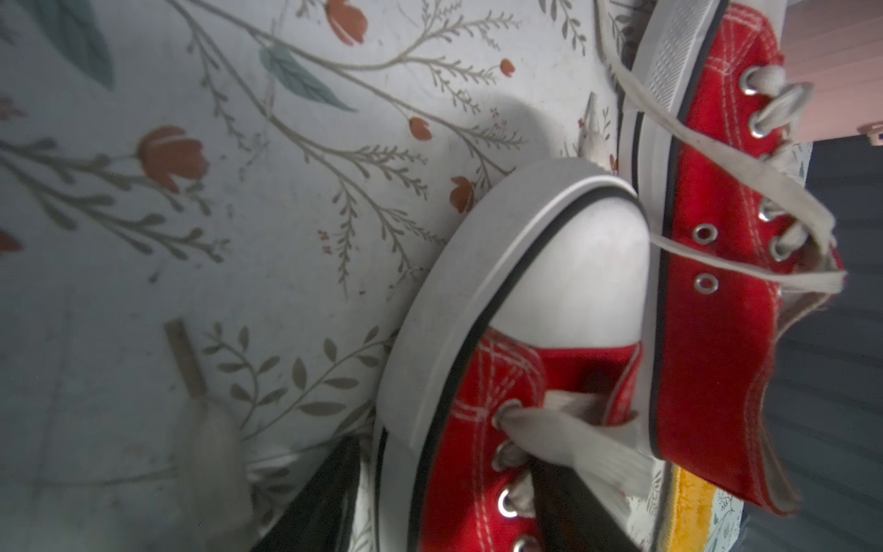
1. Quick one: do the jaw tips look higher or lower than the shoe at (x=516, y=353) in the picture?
lower
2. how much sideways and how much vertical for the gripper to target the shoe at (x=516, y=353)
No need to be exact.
20 millimetres right and 35 millimetres up
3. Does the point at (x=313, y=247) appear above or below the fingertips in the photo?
above
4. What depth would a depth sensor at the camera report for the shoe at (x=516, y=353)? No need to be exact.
80 millimetres
